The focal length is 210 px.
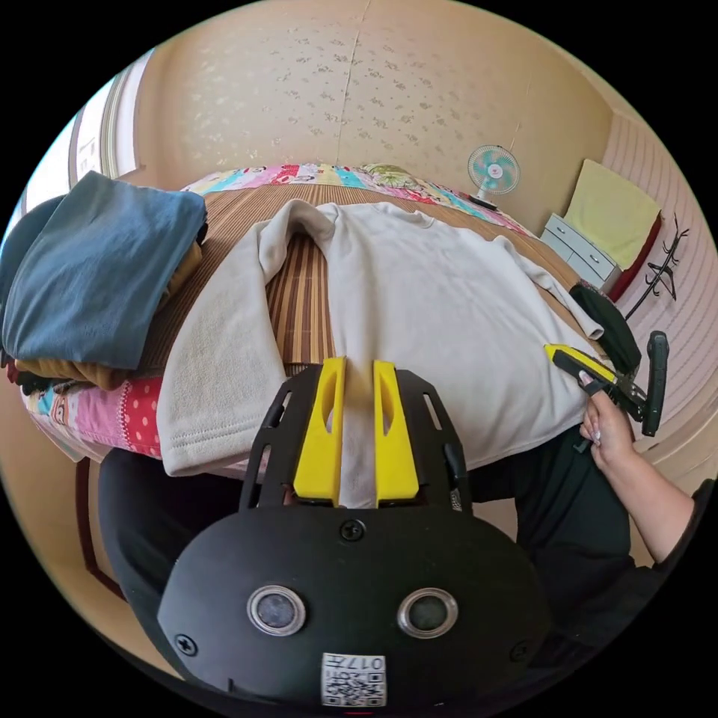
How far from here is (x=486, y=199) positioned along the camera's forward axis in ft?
3.799

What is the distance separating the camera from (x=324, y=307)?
236mm

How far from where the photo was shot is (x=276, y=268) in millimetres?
235

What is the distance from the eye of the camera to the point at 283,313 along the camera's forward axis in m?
0.222

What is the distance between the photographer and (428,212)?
63.8 centimetres

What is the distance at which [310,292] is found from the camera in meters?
0.246

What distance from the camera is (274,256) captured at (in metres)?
0.232

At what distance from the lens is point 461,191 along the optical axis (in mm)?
1307

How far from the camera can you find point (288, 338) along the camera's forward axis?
0.205 m
